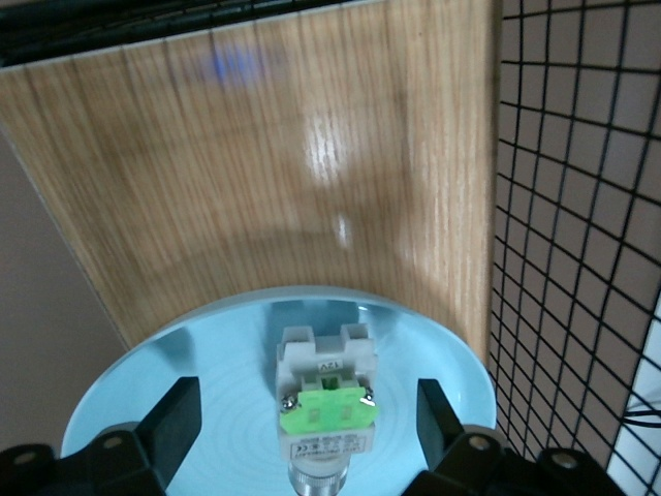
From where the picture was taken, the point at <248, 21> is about 4.6 inches away.
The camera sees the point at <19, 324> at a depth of 12.4 inches.
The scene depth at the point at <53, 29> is 5.0 inches.
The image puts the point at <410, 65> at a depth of 5.0 inches.
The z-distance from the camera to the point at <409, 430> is 8.0 inches.
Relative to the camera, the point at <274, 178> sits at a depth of 5.4 inches.
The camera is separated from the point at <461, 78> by 5.2 inches.
